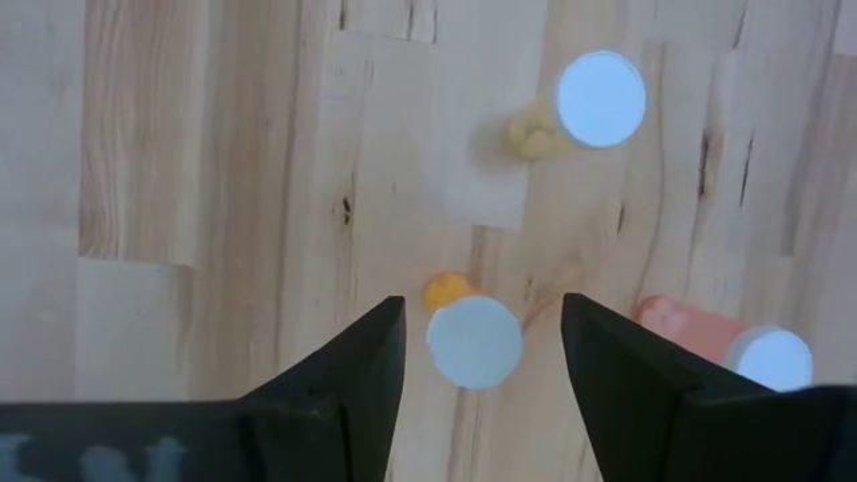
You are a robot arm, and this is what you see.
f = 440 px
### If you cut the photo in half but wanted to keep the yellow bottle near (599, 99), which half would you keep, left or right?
Right

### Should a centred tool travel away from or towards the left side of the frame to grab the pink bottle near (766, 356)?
Away from

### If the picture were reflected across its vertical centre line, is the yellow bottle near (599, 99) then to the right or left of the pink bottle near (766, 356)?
Right

